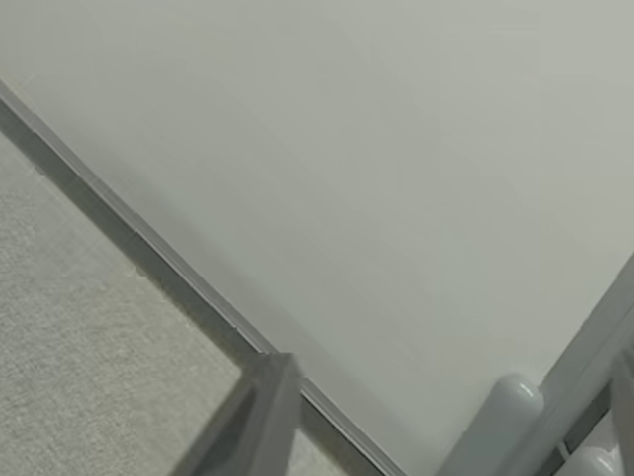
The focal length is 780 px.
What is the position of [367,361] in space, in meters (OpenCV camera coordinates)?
(0.042, 0.104, 0.654)

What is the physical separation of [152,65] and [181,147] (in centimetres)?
7.7

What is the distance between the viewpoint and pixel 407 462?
0.648 meters

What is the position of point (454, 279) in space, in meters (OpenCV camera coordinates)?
(0.100, 0.030, 0.567)

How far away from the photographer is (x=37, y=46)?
897 millimetres

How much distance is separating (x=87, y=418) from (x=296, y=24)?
427mm

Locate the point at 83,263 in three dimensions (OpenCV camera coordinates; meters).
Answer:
(-0.090, 0.011, 0.324)

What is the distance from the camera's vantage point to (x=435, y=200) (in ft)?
1.845

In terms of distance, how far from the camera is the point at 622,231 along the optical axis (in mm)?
463

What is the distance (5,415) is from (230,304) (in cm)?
50.8

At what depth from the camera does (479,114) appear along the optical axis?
20.45 inches

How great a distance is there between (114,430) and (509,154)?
1.102ft

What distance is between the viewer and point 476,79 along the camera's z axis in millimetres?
516

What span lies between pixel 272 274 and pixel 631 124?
1.191ft

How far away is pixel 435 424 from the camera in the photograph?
0.614 metres

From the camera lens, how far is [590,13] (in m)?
0.449

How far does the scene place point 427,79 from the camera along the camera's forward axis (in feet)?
1.787
